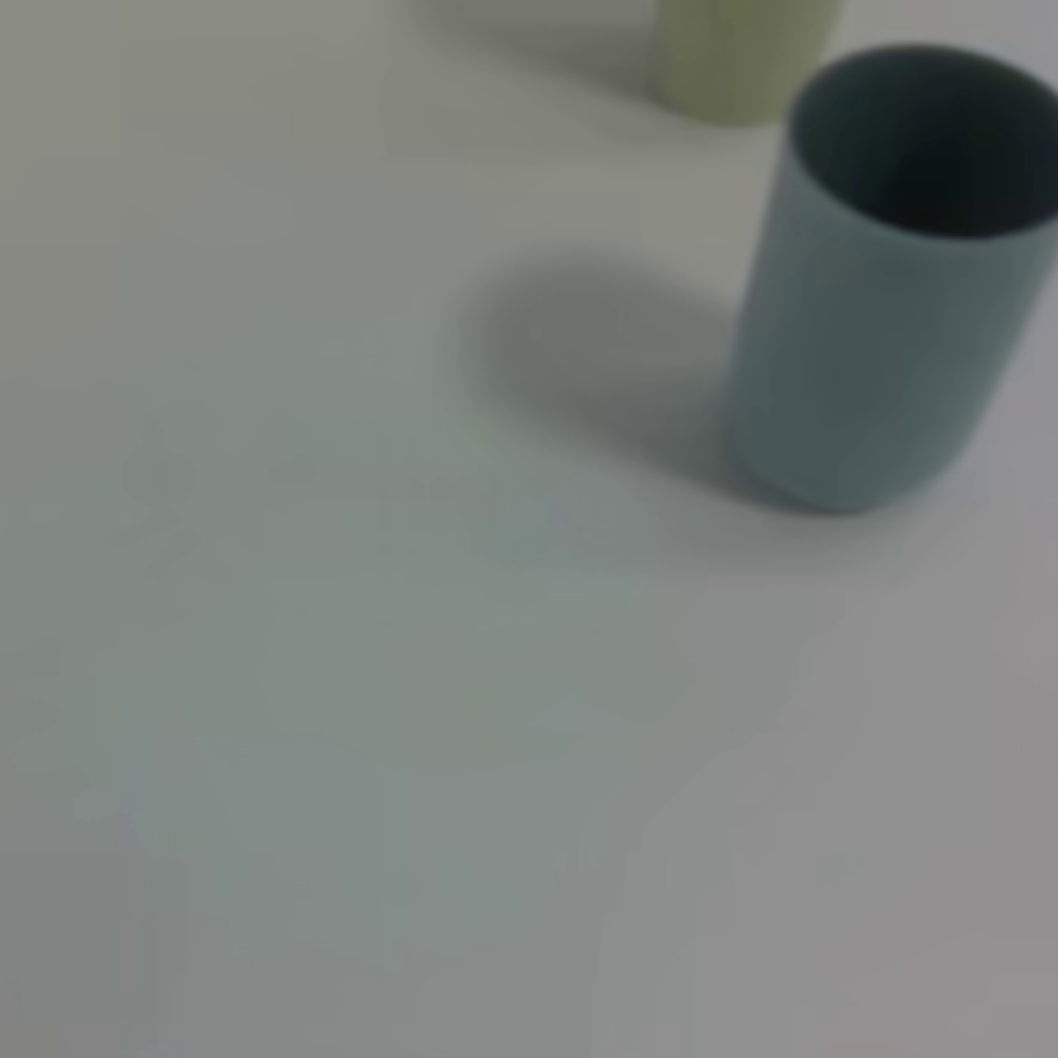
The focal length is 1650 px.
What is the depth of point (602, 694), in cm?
41.4
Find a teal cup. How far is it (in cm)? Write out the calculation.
Position in the image: (896, 276)
Edge pixels: (765, 218), (1018, 339)
Span in pixels = √((1018 - 765)² + (339 - 218)²) = 280 px
Real span ≈ 6.7 cm
Distance from the camera = focal length · real span / span in pixels = 1650 · 6.7 / 280 = 39.5 cm
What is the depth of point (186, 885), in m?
0.38
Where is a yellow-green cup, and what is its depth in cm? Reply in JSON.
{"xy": [743, 42], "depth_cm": 51.9}
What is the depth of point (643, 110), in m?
0.55
